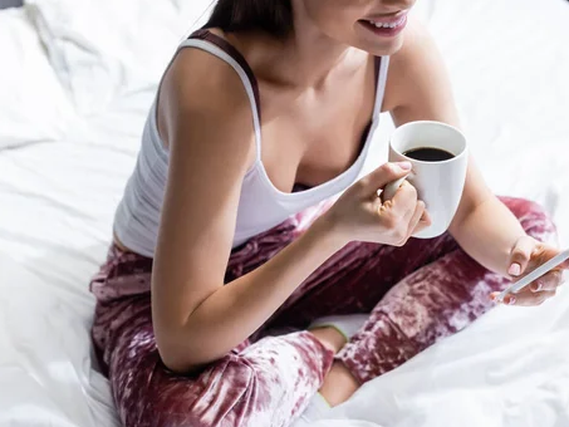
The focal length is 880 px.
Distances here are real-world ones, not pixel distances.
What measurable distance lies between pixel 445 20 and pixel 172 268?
121 centimetres

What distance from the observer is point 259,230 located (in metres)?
1.28

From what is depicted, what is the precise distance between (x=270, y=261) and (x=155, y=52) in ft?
2.99

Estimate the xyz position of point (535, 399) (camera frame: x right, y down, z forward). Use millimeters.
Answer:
(324, 241, 1133)

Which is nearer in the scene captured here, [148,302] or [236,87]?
[236,87]

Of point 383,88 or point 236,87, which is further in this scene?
point 383,88

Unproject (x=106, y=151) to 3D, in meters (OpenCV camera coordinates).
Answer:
(-0.35, -0.12, 1.73)

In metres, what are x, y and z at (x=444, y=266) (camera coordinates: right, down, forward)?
(0.24, 0.08, 1.34)

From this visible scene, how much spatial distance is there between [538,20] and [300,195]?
1.07m

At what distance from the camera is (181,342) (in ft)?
3.62

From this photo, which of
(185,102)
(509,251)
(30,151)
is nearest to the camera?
(185,102)

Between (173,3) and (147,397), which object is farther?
(173,3)

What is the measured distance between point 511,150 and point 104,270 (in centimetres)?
81

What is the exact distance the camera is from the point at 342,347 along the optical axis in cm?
133

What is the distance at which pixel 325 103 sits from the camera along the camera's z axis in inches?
49.1

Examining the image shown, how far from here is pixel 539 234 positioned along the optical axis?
4.38ft

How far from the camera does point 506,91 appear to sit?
5.99 feet

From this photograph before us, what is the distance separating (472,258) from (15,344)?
2.22 feet

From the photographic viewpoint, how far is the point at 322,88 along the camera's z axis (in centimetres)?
124

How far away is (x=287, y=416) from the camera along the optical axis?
1.18 meters

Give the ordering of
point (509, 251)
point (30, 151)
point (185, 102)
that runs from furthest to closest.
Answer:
point (30, 151), point (509, 251), point (185, 102)

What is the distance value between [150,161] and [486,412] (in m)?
0.55

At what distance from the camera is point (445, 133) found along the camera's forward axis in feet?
3.43
